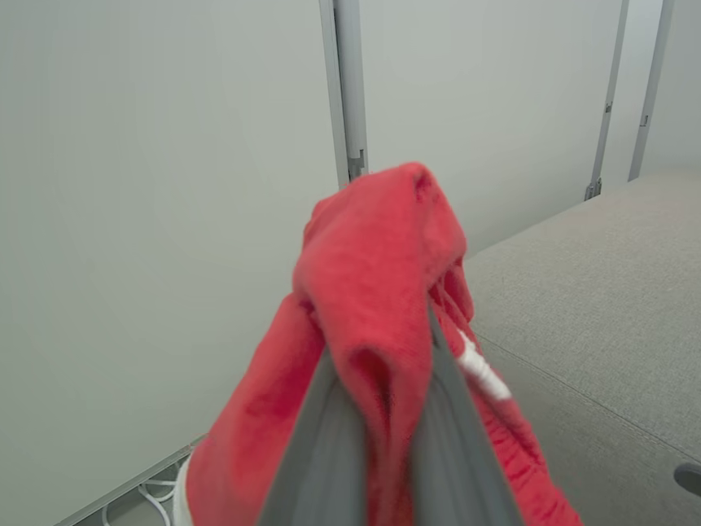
1. Between pixel (643, 222) and pixel (42, 319), which is at greater depth? Answer in a sentence.
The more distant is pixel (643, 222).
2. nearer the camera? pixel (63, 6) or pixel (629, 249)
Answer in a sentence.
Pixel (63, 6) is closer to the camera.
3. Can you tell how far pixel (538, 236) is from the camera? Tell me briefly.
Approximately 27.1 inches.
4. distance camera pixel (248, 27)
Tell me briefly.
Depth: 22.7 inches.
5. Checking: how far is pixel (127, 433) from my camera right now? Tell me briefly.
Maybe 25.9 inches.
6. I'm wondering how far pixel (248, 27) is from pixel (42, 319). Answer in a sentence.
It comes to 18.9 inches.
